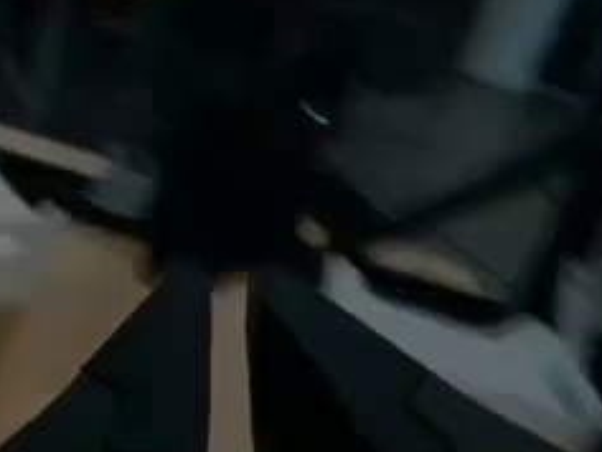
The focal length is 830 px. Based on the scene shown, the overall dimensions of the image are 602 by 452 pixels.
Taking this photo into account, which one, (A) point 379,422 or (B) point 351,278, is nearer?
(A) point 379,422

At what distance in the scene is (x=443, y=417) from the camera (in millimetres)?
70

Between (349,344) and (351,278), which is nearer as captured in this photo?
(349,344)

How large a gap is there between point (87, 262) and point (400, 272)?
32.9 cm

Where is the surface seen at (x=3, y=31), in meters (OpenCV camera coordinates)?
(-1.286, -0.841, 3.370)

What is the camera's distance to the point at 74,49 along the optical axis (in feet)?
10.341

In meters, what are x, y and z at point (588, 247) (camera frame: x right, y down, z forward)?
(0.256, 0.018, 0.810)

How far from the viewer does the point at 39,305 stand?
611 mm

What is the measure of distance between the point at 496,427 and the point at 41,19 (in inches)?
129.89

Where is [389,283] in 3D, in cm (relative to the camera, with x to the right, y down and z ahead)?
(8.2, 5.4, 83.4)

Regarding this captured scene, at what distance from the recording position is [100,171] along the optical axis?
0.889m

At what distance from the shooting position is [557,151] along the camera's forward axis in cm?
80.4

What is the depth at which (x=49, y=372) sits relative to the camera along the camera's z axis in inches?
21.59

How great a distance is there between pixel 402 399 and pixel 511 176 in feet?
2.521

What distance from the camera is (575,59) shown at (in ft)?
16.268

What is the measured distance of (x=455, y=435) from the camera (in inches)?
2.65

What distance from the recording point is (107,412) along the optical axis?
0.067 metres

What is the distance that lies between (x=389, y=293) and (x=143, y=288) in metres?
0.243

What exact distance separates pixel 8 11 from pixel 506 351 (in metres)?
3.151
